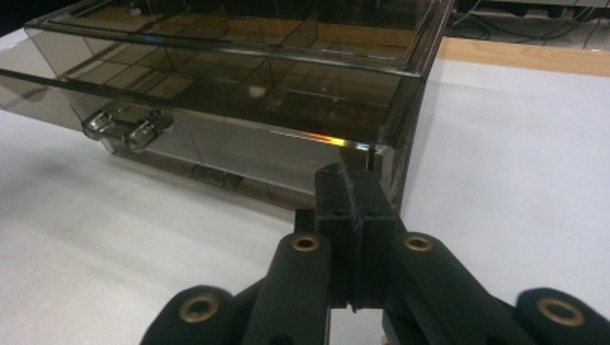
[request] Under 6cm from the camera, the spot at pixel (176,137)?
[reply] no
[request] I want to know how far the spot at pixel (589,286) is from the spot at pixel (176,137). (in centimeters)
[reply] Around 20.7cm.
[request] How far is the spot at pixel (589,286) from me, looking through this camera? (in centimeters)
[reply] 15.8cm.
